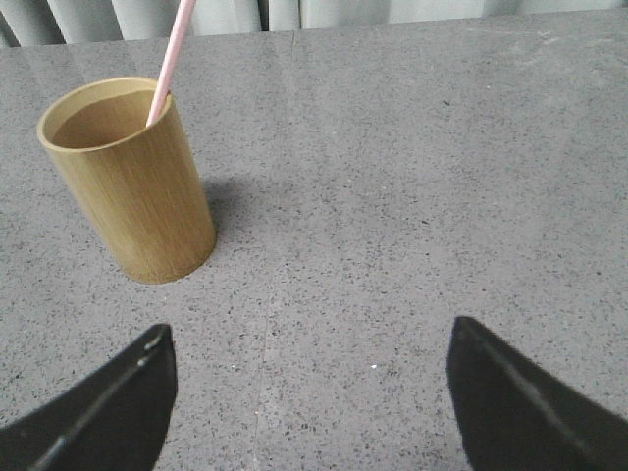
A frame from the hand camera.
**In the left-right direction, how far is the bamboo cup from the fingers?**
Left by 0.111 meters.

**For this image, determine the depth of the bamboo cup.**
0.290 meters.

